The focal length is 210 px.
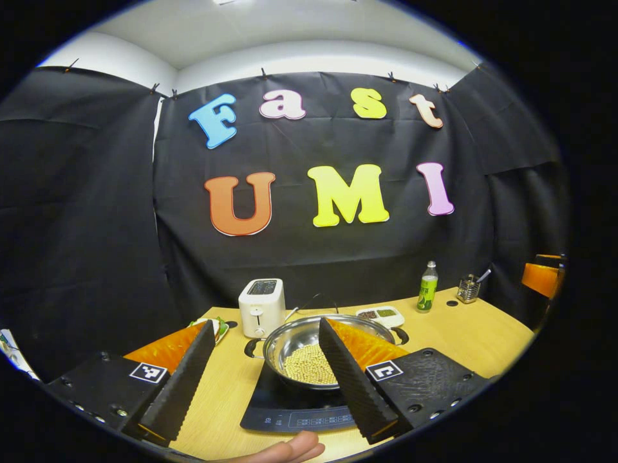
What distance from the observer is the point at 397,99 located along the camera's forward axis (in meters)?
0.838

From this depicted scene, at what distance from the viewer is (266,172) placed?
85.6cm

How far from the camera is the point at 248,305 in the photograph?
0.543 m

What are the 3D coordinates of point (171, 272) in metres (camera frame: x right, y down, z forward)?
(-0.669, 0.238, 0.833)

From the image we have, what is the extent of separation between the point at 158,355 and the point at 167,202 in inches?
39.18

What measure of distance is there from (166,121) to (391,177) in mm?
1220

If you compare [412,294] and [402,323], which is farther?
[412,294]

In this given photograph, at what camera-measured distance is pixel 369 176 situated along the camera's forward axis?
87.1 cm

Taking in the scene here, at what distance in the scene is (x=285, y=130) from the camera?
0.839 metres

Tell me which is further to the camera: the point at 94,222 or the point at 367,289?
the point at 367,289

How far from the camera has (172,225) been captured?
81.9cm

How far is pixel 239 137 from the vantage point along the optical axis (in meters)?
0.831

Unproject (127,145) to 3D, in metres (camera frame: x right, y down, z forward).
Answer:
(-0.799, -0.473, 0.585)

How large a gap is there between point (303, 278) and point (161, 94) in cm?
143.1

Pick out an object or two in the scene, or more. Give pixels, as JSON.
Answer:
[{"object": "induction cooktop", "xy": [284, 411]}, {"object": "tabletop", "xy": [477, 331]}]

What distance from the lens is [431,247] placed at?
2.890ft

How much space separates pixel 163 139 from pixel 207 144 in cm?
29.2
